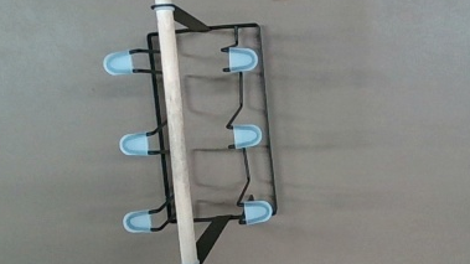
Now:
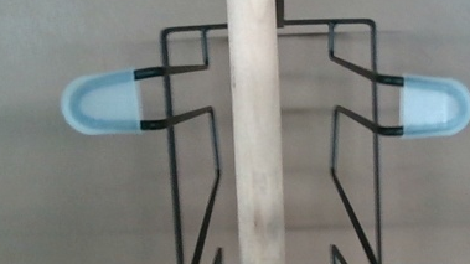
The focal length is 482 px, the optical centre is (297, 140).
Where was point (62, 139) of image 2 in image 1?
[70, 109]
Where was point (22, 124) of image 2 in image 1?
[45, 101]
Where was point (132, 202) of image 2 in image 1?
[114, 149]
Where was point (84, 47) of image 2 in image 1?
[84, 51]
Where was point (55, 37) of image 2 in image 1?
[65, 46]
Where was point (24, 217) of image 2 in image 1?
[45, 161]
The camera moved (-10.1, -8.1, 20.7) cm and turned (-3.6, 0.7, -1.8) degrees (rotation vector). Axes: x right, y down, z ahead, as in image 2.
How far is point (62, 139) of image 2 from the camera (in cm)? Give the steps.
In image 1: (70, 109)
Lens distortion: small
Corrected for the turn = (70, 109) rotated by (3.6, -0.7, 1.8) degrees = (63, 71)
Shift in y = 71 - 139 = -68 px
Pixels from centre = 71 - 140 = -69 px
Depth = (focal length · move down - pixels from centre · move ahead) / shift = (482 · (-8.1) - (-69) · 20.7) / (-68) = (-3904.2 - (-1428.3)) / (-68) = -2475.9 / (-68) = 36.4 cm
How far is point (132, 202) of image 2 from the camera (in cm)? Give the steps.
In image 1: (114, 149)
Lens distortion: small
Corrected for the turn = (114, 149) rotated by (3.6, -0.7, 1.8) degrees = (107, 113)
Shift in y = 113 - 202 = -89 px
Pixels from centre = 113 - 140 = -27 px
Depth = (focal length · move down - pixels from centre · move ahead) / shift = (482 · (-8.1) - (-27) · 20.7) / (-89) = (-3904.2 - (-558.9)) / (-89) = -3345.3 / (-89) = 37.6 cm
